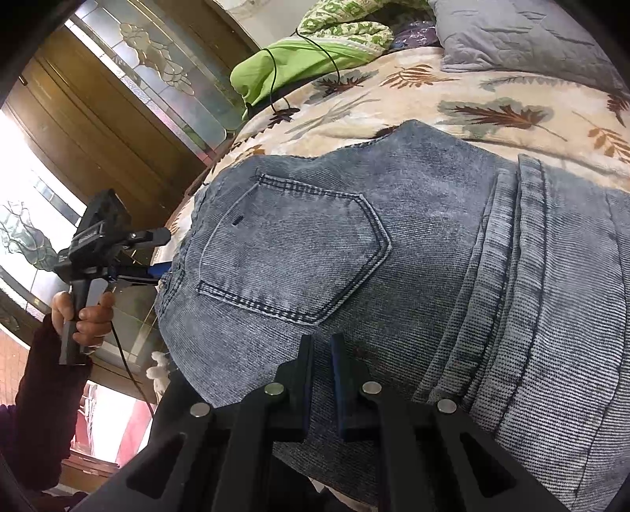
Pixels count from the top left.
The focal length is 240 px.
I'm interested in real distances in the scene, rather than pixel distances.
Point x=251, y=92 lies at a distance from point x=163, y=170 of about 47.5cm.
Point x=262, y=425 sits 6.1cm from the camera.
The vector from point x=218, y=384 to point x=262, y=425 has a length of 8.3cm.
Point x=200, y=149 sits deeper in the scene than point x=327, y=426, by 70.1cm.
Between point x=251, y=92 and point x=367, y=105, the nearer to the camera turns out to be point x=367, y=105.
